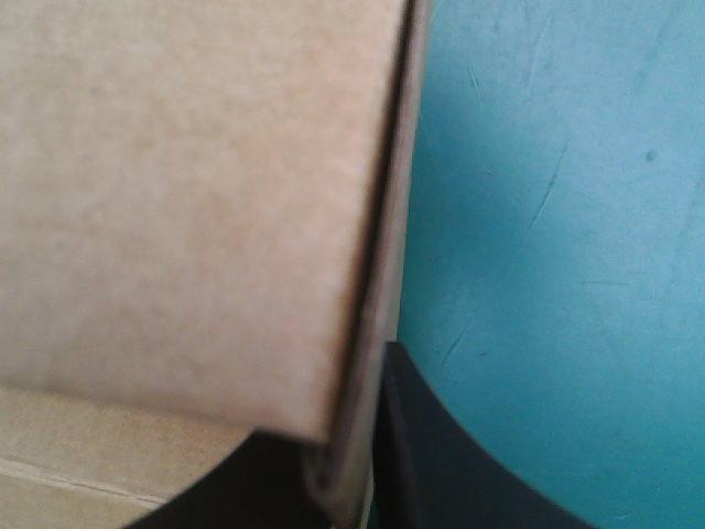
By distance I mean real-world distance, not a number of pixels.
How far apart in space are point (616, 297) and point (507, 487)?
0.587ft

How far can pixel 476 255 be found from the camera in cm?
23.6

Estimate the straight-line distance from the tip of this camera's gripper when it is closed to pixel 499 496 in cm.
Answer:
5.8

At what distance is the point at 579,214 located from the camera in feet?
0.732

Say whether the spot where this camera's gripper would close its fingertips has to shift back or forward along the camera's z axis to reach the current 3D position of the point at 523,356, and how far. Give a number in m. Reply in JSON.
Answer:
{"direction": "forward", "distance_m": 0.114}

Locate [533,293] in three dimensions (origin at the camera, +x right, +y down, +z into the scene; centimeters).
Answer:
(7.8, 2.3, 23.2)

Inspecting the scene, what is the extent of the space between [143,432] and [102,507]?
0.105 ft

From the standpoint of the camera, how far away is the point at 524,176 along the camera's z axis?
0.743 feet

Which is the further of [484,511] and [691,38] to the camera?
[691,38]

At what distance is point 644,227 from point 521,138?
0.060 meters

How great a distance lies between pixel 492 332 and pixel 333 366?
0.526 feet

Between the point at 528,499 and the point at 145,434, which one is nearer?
the point at 528,499

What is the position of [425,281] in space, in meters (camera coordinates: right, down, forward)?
(0.033, 0.019, 0.243)

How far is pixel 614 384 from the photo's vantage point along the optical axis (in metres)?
0.229

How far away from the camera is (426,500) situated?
0.212 ft

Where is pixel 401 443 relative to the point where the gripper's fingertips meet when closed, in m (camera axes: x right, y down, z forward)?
(0.006, -0.002, -0.042)

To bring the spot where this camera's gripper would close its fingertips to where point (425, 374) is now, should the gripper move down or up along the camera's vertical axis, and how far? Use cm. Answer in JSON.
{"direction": "down", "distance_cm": 3.0}

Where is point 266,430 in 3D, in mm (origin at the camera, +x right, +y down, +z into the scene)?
(-13, 29, 84)

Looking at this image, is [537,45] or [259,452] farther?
[537,45]

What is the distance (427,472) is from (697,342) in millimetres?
195

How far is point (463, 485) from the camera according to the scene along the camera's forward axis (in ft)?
0.226

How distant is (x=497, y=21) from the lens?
0.725 feet

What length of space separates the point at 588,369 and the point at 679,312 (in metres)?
0.042

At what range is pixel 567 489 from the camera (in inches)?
9.43

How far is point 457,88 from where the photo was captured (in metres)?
0.228
